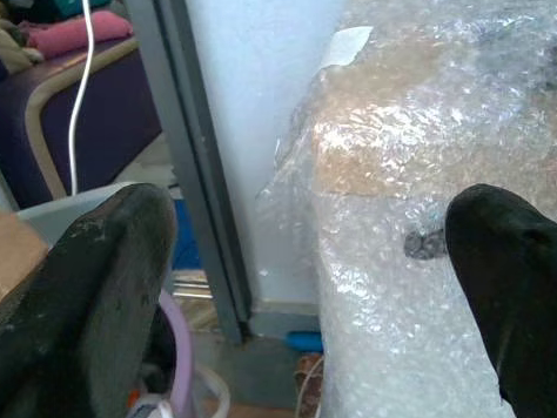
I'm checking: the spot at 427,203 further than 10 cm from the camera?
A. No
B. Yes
B. Yes
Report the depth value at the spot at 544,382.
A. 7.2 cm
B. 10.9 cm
A. 7.2 cm
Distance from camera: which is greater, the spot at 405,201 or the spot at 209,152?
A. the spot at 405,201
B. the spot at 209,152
B. the spot at 209,152
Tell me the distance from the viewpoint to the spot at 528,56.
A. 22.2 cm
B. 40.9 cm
A. 22.2 cm
